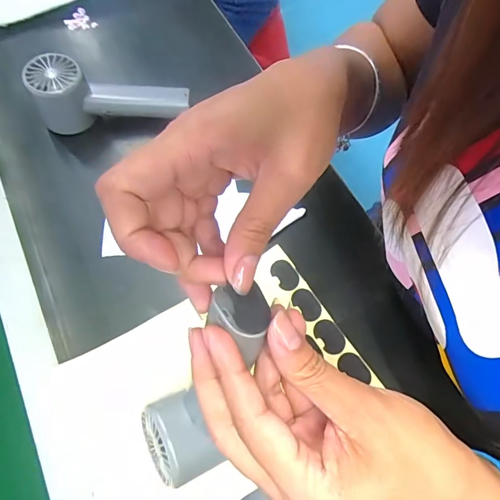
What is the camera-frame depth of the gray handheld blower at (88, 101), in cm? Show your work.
Edges: (25, 64), (188, 108)
Real span across the line of sight ≈ 17.5 cm
Apparent span = sqrt((188 - 25)^2 + (108 - 64)^2) = 169 px
Focal length ≈ 390 px
Depth = focal length * real span / apparent span = 390 * 17.5 / 169 = 40.4 cm
